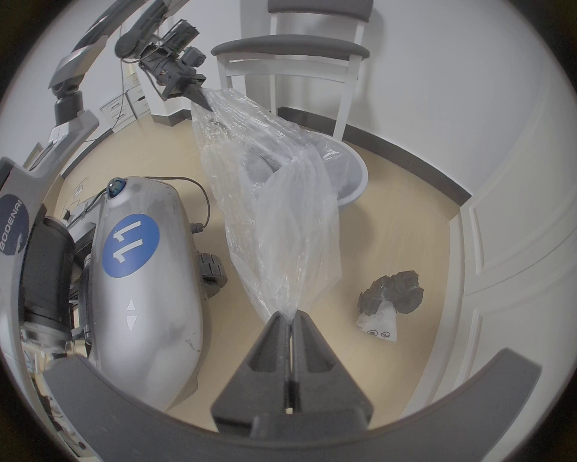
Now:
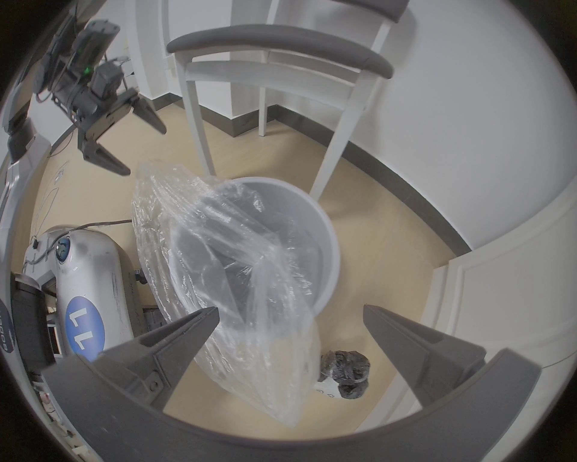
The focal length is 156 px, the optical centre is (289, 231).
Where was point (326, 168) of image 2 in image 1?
[339, 128]
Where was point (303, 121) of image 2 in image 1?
[308, 117]
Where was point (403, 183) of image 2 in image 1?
[403, 152]
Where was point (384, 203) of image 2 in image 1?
[390, 172]
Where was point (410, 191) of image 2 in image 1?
[411, 158]
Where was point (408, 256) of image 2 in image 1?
[422, 211]
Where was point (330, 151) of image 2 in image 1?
[340, 113]
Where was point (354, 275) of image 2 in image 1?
[379, 225]
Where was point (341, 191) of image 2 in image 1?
hidden
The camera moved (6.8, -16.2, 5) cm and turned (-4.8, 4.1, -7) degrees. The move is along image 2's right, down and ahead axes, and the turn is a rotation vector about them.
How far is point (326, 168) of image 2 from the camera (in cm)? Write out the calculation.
In image 1: (339, 128)
Lens distortion: too large to triangulate
Estimated depth ~ 29.0 cm
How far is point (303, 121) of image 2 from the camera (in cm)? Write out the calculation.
In image 1: (308, 117)
Lens distortion: too large to triangulate
Estimated depth ~ 66.5 cm
